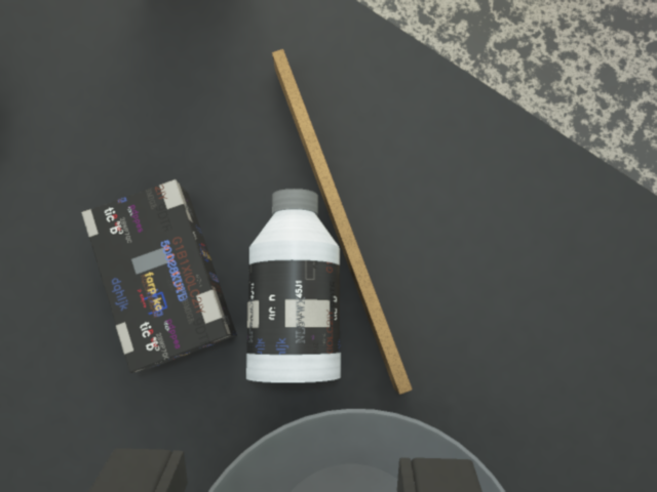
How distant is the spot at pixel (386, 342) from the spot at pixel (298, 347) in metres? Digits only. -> 0.065
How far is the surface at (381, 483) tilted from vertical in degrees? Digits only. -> 90
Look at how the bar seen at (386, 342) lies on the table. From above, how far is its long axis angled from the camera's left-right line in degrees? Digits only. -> 70
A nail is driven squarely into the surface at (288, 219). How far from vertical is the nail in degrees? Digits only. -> 36
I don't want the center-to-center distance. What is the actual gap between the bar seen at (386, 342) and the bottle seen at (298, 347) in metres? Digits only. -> 0.005
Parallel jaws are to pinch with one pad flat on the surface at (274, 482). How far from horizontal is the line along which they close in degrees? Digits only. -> 49
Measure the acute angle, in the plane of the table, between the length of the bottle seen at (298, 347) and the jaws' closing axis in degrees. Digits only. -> 88
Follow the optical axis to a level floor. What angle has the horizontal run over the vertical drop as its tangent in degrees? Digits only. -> 10
